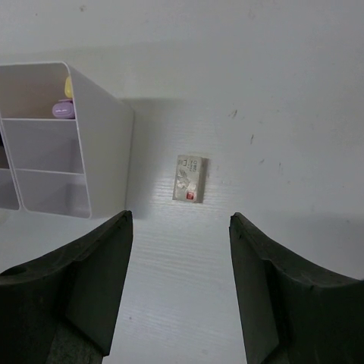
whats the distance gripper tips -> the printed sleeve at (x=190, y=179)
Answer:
approx 0.198 m
